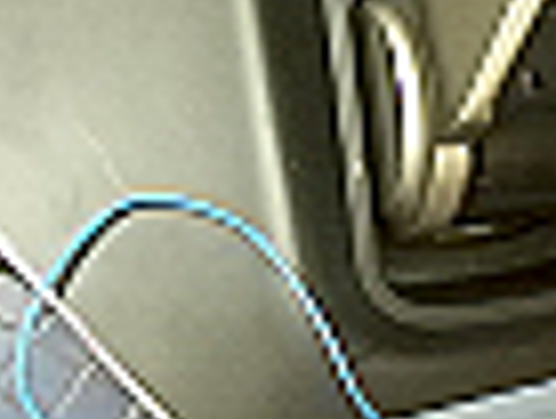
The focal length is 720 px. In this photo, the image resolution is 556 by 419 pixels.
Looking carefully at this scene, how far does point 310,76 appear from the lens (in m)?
0.357

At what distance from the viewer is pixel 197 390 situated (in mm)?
351

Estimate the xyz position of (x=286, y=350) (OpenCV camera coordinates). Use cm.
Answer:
(0.5, 7.0, 36.0)

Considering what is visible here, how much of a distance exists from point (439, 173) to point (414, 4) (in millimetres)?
71

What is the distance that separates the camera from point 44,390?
64.8 centimetres

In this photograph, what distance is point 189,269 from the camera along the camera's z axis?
0.355 metres

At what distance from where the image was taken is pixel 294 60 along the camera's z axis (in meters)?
0.364

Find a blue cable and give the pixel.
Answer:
[165,205]

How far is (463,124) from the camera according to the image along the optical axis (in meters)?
0.283

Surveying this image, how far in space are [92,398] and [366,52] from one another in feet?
1.448

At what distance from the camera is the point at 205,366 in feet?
1.158

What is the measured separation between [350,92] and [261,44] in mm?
61

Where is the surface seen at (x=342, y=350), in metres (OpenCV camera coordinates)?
(0.033, 0.071, 0.359)

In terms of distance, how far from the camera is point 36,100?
1.166 feet

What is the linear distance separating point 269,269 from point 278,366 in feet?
0.157
